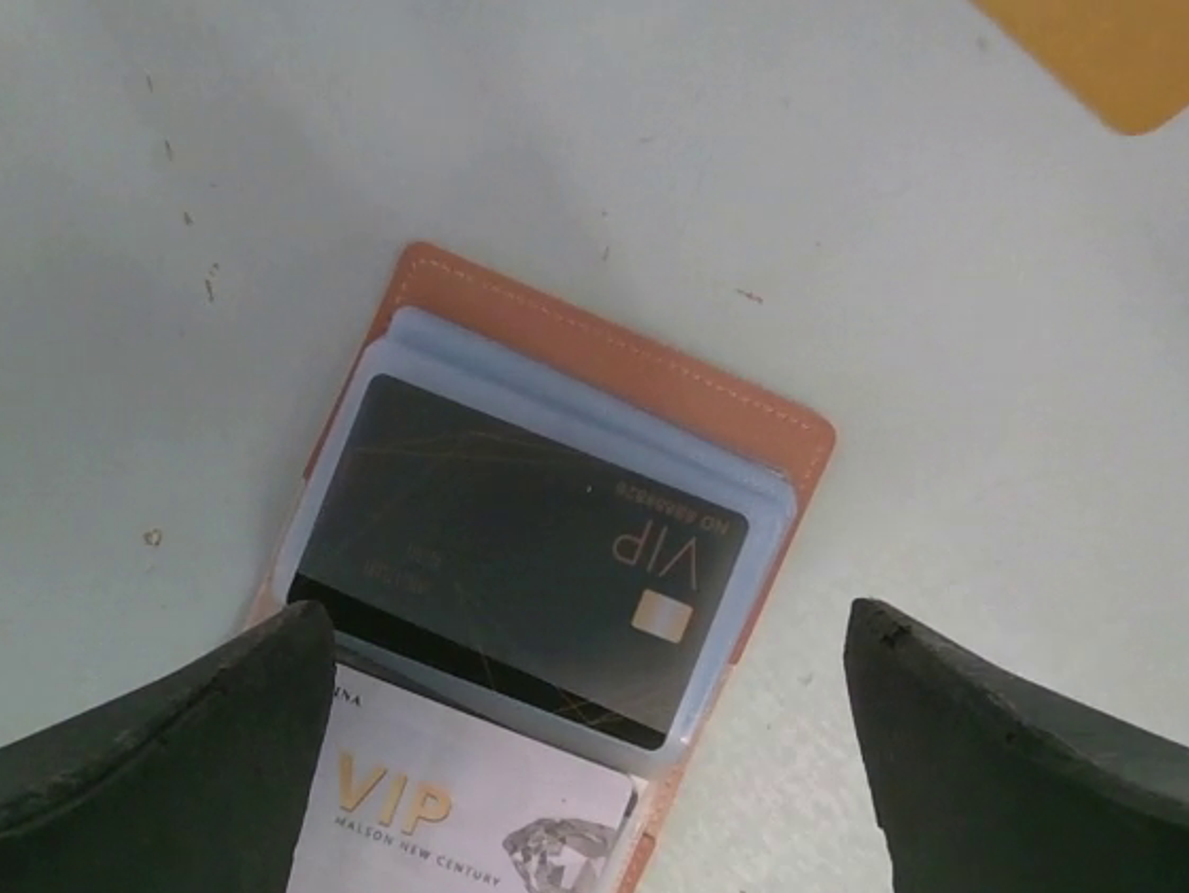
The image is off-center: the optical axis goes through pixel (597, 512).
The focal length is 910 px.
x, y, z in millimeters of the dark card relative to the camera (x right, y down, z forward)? [-19, 10, 192]
